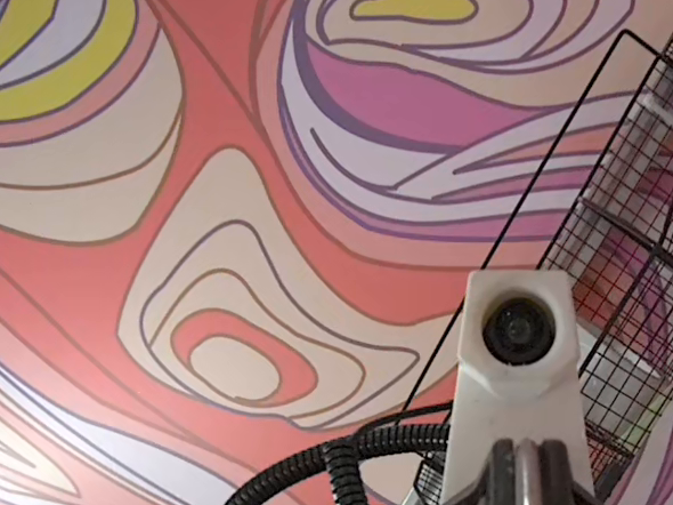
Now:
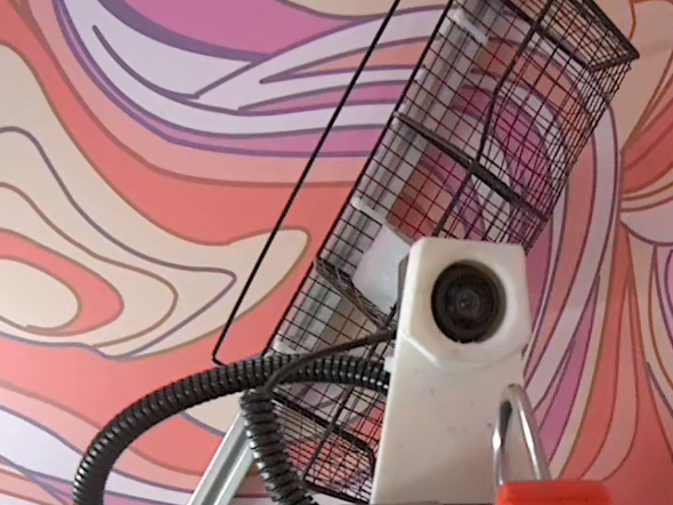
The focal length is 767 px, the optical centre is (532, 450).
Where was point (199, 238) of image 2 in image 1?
[388, 319]
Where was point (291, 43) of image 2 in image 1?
[484, 135]
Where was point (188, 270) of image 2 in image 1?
[377, 348]
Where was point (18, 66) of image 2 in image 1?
[247, 167]
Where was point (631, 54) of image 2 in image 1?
out of view
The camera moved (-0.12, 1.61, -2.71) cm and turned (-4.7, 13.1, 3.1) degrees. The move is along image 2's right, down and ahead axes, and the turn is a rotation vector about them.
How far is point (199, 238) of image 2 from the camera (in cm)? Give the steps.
Match in image 1: (388, 319)
Lens distortion: small, but non-square pixels can throw off triangulation
Depth: about 63.8 cm
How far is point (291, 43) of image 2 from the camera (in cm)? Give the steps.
Match in image 1: (484, 135)
Lens distortion: small, but non-square pixels can throw off triangulation
Depth: about 61.0 cm
